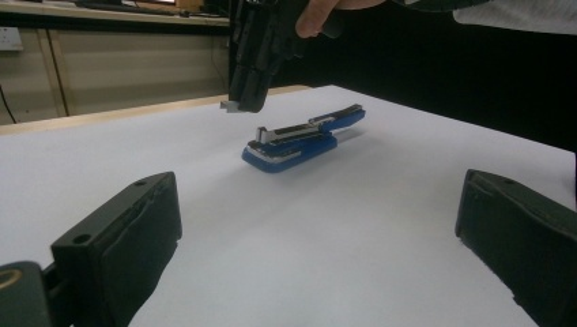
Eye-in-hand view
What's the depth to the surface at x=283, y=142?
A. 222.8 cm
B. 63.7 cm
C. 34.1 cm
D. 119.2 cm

C. 34.1 cm

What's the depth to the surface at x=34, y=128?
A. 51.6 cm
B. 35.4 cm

B. 35.4 cm

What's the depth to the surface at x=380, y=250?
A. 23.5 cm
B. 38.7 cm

A. 23.5 cm

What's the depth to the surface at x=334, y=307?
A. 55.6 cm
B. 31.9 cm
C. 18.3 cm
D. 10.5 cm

C. 18.3 cm

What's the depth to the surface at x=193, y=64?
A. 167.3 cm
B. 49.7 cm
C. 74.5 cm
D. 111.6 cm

A. 167.3 cm

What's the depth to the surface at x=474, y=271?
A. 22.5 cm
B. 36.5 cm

A. 22.5 cm

